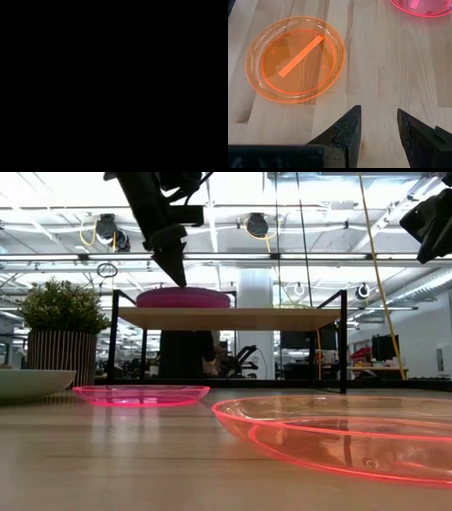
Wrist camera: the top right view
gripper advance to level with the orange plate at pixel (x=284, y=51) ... 18cm
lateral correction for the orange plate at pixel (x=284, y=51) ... 14cm to the left
